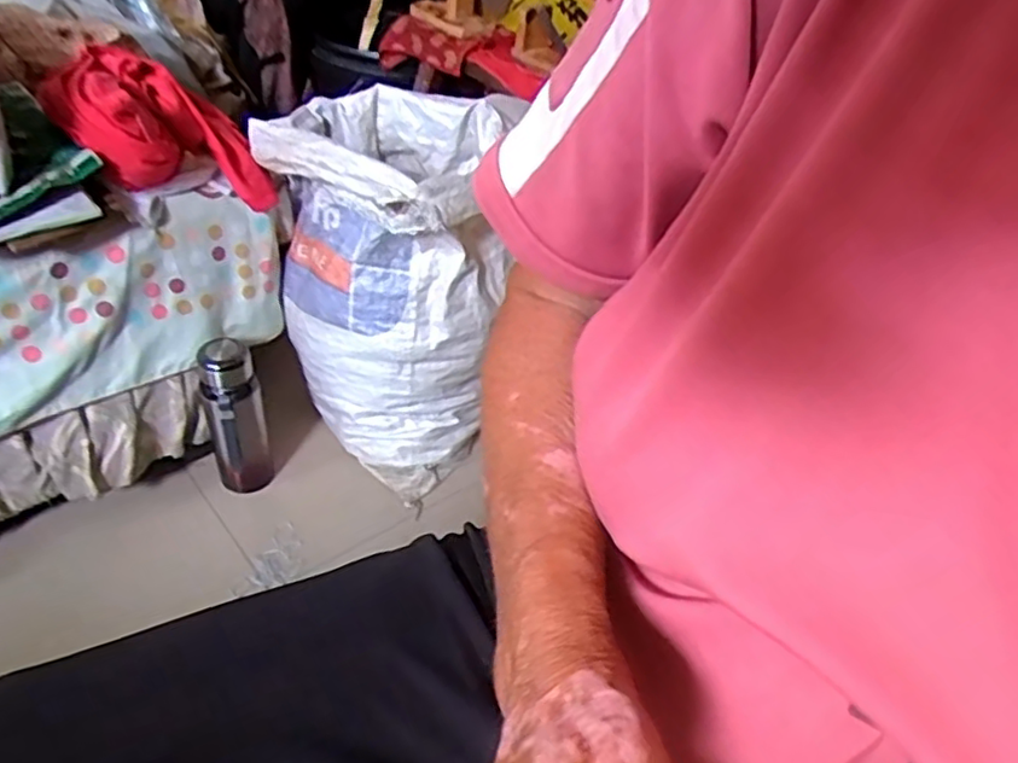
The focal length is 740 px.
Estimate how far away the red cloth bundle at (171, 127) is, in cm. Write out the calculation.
Edges: (80, 51), (268, 211)
Physical size ≈ 27.0 cm
Apparent size = √((268 - 80)² + (211 - 51)²) = 247 px
Distance from the camera = focal length · physical size / apparent size = 740 · 27.0 / 247 = 80.9 cm
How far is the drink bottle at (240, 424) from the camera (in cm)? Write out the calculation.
Edges: (220, 338), (251, 492)
Physical size ≈ 20.9 cm
Apparent size = √((251 - 220)² + (492 - 338)²) = 157 px
Distance from the camera = focal length · physical size / apparent size = 740 · 20.9 / 157 = 98.5 cm
